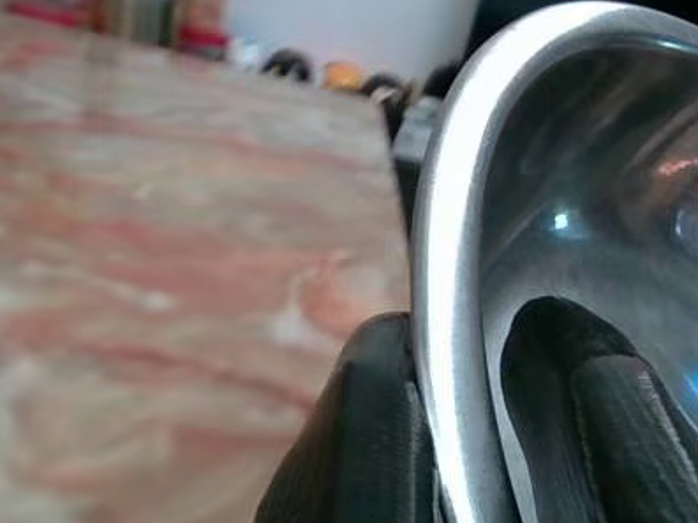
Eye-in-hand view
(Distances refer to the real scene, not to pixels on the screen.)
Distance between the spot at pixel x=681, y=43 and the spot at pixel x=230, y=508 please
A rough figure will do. 19 cm
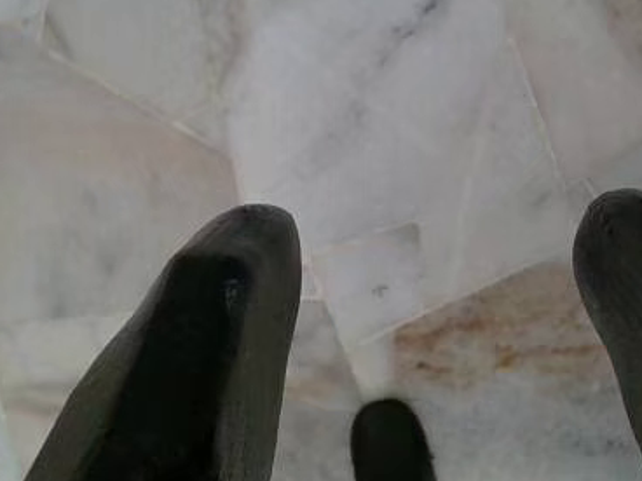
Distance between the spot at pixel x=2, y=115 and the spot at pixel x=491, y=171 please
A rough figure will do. 51 cm
